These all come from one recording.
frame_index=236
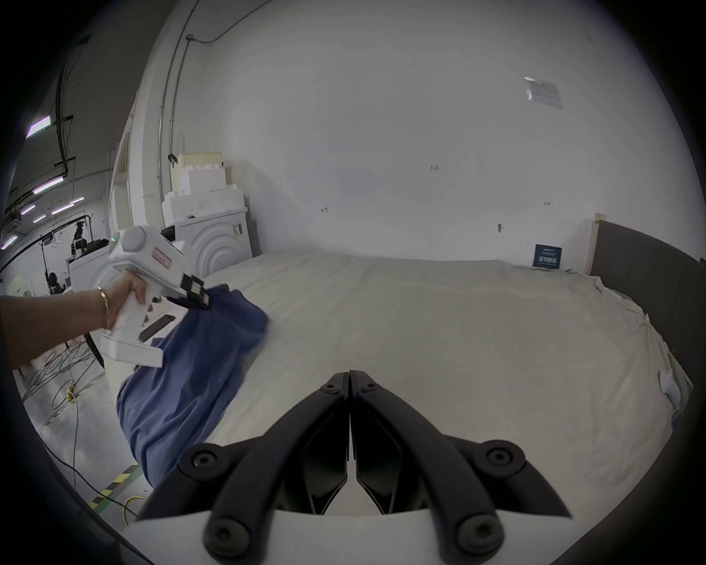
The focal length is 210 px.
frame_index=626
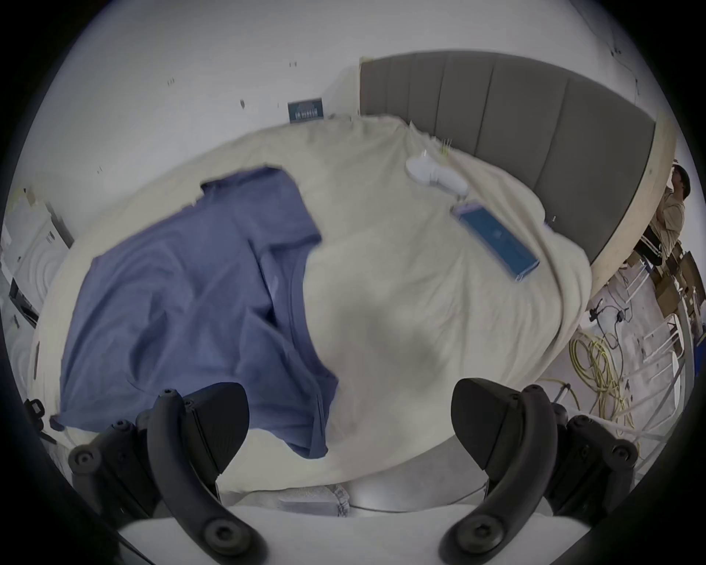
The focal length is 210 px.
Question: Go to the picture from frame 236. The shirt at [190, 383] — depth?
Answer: 10.5 inches.

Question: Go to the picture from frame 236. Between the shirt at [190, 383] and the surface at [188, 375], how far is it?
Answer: 0.5 inches.

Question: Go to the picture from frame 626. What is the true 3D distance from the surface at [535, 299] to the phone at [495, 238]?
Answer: 4.1 inches.

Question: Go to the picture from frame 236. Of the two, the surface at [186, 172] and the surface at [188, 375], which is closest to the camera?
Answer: The surface at [188, 375].

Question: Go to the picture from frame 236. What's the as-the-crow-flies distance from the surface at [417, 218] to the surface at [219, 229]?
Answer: 47.4 inches.

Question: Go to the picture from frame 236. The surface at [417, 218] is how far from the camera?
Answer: 40.4 inches.

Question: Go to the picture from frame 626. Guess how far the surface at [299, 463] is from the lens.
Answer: 4.9 inches.

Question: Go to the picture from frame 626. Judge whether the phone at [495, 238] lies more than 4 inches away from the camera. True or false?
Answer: True.

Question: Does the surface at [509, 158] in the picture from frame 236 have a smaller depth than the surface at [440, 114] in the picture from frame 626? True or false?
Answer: False.

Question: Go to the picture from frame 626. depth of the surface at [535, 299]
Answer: 7.9 inches.

